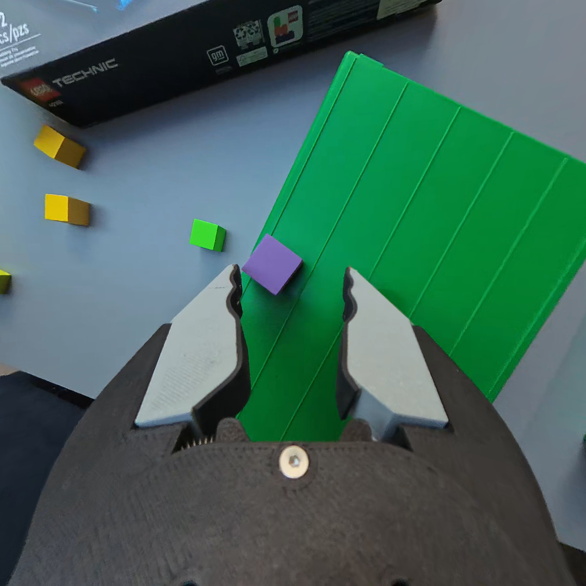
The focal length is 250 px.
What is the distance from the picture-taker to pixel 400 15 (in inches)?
9.04

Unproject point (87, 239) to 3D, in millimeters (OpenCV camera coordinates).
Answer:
(-232, -60, 278)

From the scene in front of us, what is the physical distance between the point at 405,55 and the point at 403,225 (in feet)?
0.686

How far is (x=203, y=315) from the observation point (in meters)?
0.095

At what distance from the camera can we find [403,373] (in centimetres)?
7.3

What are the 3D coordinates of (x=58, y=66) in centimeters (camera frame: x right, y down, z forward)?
(-18.8, -18.2, 19.7)

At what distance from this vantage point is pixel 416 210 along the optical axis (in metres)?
0.153

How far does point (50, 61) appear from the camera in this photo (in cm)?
19.3

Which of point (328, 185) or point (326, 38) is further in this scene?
point (326, 38)

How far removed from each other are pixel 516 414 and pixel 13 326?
57.9 cm

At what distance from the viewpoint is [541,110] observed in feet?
0.768

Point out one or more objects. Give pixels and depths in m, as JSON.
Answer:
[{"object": "purple block", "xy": [272, 263], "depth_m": 0.138}, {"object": "green ribbed board", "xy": [444, 222], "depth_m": 0.152}]

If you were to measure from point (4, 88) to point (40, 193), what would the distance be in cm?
11.5

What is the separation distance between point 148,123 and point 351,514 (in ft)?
1.147

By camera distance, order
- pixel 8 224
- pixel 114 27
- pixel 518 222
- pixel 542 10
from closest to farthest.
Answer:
pixel 518 222, pixel 114 27, pixel 542 10, pixel 8 224

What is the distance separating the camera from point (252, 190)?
261 millimetres

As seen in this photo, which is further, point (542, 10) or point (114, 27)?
point (542, 10)

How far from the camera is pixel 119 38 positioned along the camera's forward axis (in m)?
0.189
